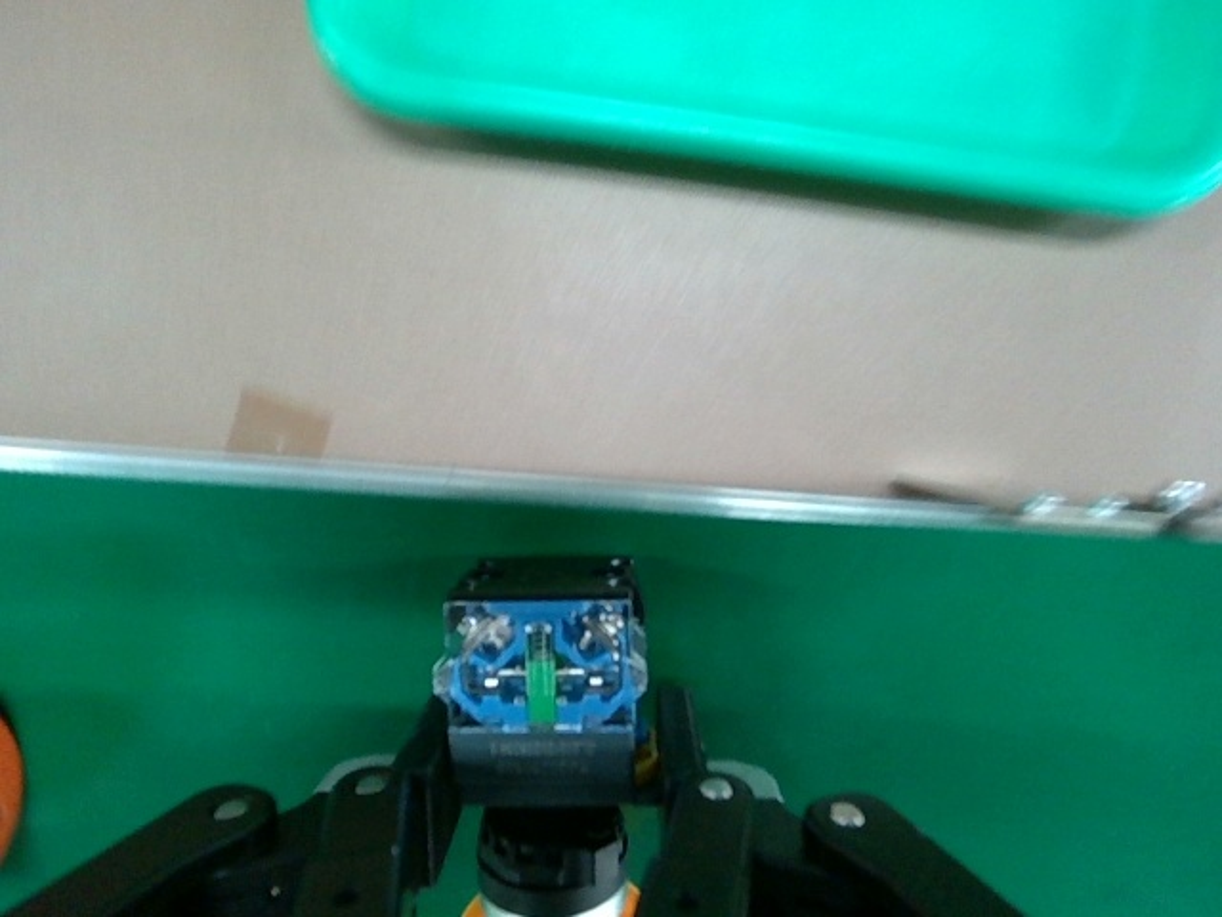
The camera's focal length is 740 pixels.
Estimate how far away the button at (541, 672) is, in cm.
12.3
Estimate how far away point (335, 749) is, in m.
0.165
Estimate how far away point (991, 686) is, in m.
0.165
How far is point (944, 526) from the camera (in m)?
0.160
